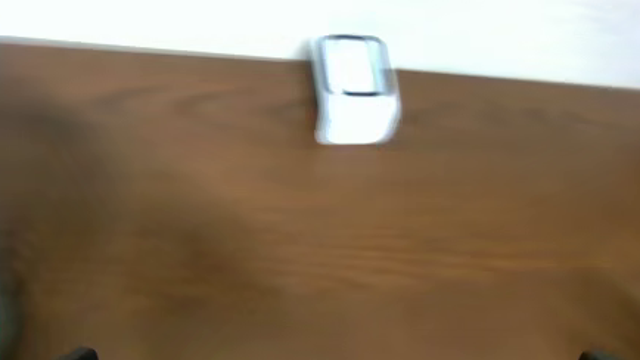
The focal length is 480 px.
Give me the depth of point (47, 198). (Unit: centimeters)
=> 47.1 cm
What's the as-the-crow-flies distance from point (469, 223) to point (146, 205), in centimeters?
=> 37.2 cm
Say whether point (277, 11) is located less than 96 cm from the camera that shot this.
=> yep
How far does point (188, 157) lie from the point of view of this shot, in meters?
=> 0.541 m
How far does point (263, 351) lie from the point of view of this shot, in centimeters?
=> 42.9 cm
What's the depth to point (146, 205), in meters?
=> 0.491 m
